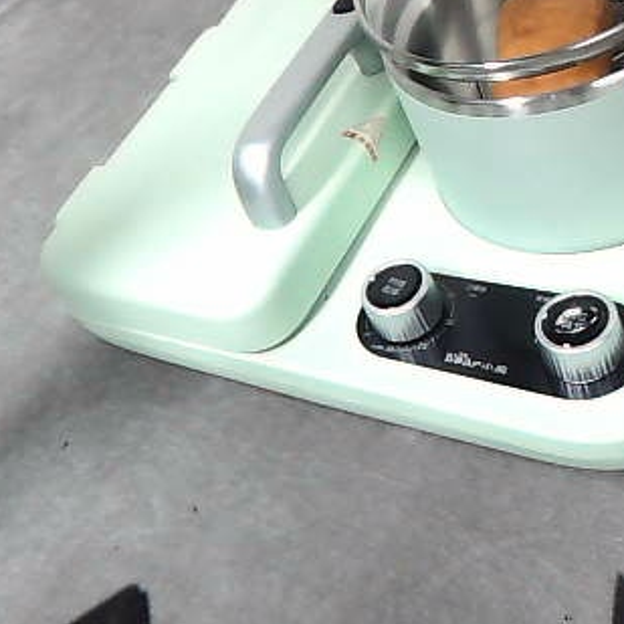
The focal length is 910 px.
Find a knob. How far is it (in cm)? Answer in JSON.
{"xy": [576, 326], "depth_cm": 35.7}
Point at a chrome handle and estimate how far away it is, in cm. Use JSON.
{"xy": [338, 35], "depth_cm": 43.8}
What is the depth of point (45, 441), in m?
0.533
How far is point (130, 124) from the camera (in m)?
0.703
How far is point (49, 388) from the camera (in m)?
0.558
